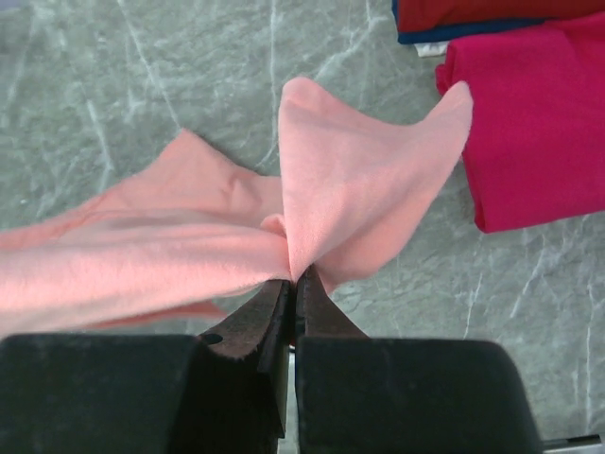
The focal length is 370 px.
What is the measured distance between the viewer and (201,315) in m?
0.45

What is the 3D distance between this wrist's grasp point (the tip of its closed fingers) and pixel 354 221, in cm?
3.3

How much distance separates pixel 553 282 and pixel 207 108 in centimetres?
45.4

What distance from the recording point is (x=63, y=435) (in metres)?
0.03

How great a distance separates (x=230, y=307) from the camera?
1.444 ft

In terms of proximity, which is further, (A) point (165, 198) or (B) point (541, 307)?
(A) point (165, 198)

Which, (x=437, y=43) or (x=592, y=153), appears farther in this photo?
(x=437, y=43)

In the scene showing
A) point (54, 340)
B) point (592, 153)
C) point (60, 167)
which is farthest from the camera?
point (60, 167)

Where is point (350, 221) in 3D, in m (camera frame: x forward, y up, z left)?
(0.157, 0.001, -0.017)

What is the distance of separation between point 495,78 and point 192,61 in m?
0.36

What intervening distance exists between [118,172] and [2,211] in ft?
0.64

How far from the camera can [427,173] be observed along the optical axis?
0.17 meters

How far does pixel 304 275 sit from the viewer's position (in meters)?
0.13

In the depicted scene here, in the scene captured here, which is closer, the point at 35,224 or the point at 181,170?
the point at 181,170

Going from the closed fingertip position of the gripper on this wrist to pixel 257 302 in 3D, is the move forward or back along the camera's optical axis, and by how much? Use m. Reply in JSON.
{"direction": "back", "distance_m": 0.048}

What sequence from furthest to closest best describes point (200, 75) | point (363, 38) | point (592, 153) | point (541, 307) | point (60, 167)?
1. point (60, 167)
2. point (200, 75)
3. point (363, 38)
4. point (541, 307)
5. point (592, 153)

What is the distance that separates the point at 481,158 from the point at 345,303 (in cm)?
21.7

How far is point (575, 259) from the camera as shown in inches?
15.61

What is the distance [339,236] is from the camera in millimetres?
155

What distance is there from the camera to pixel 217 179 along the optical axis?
448 mm

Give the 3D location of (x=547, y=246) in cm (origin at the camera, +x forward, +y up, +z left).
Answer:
(40.1, -2.3, -25.9)

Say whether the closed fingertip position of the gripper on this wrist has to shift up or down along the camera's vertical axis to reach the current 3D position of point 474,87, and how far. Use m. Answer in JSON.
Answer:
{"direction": "up", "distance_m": 0.157}

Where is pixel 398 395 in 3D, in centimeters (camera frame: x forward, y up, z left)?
(3.1, -1.4, -0.7)

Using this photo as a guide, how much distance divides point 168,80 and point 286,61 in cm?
15.9

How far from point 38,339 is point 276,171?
42.9 cm

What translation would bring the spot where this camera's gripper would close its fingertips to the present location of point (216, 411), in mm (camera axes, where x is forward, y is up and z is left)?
(-106, -3, 6)

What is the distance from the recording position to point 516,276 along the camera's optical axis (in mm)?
407
